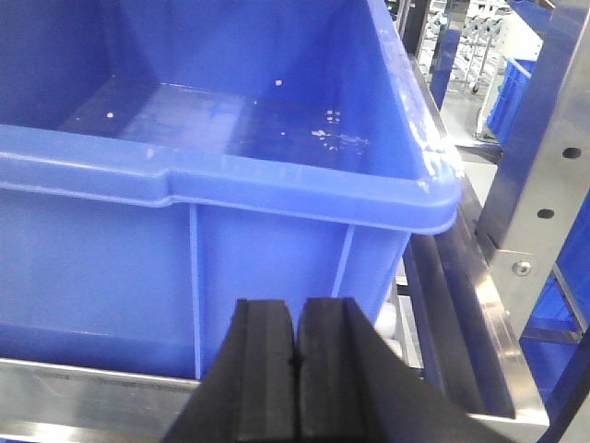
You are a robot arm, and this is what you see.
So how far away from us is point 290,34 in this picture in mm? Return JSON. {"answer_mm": 592}
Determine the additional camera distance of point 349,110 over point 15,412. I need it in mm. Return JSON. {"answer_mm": 214}
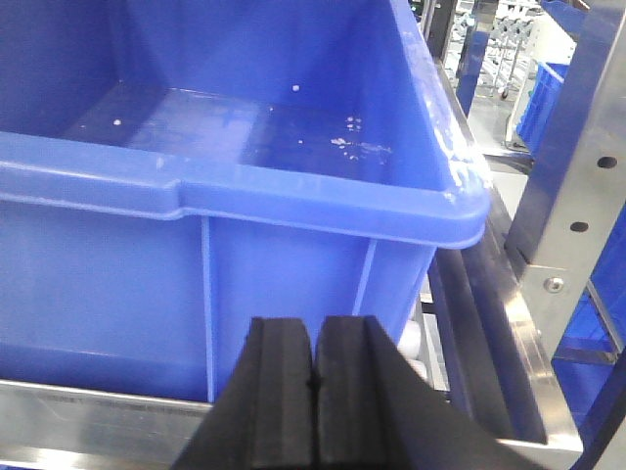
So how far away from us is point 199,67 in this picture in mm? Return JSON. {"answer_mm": 618}
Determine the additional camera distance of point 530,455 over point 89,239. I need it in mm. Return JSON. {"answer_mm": 65}
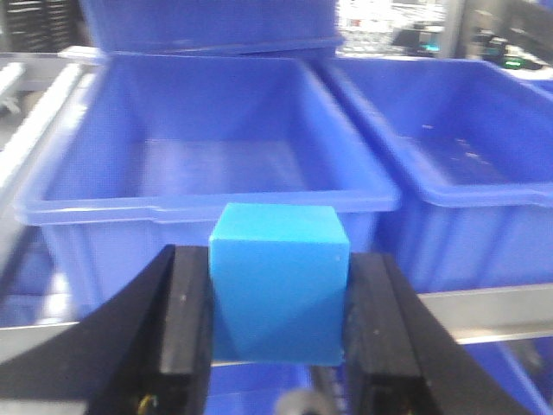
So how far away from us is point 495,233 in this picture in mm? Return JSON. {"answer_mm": 479}
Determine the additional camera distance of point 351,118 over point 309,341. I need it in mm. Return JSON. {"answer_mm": 527}
